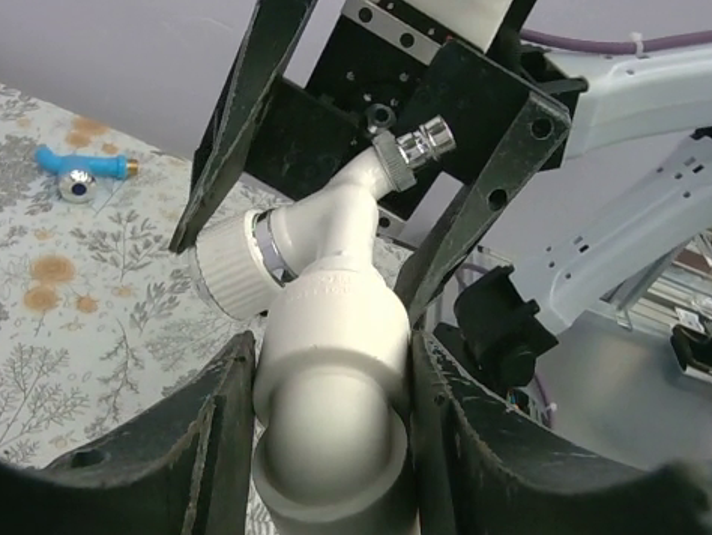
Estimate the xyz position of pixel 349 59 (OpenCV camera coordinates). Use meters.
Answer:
(-0.003, -0.091, 0.257)

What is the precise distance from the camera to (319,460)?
11.3cm

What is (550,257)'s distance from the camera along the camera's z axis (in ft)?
1.697

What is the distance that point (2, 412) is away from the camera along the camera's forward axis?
17.09 inches

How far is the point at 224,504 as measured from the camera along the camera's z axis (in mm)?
97

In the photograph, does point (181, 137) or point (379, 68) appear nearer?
point (379, 68)

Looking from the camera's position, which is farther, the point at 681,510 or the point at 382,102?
the point at 382,102

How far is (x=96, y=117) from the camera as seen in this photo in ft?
2.692

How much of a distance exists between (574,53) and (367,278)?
298mm

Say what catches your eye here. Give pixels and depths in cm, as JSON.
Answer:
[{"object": "blue faucet", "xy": [81, 170], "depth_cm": 63.0}, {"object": "stubby white pipe fitting", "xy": [332, 423], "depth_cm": 11.5}]

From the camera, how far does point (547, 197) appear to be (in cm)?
82.4

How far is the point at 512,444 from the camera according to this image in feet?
0.268

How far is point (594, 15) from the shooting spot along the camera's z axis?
658 millimetres

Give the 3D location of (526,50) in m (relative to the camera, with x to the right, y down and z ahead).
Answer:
(0.104, -0.132, 0.360)

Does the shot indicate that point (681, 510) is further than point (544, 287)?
No

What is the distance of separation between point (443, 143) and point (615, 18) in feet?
1.773

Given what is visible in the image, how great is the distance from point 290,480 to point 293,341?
2.8 centimetres

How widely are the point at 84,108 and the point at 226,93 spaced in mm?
678
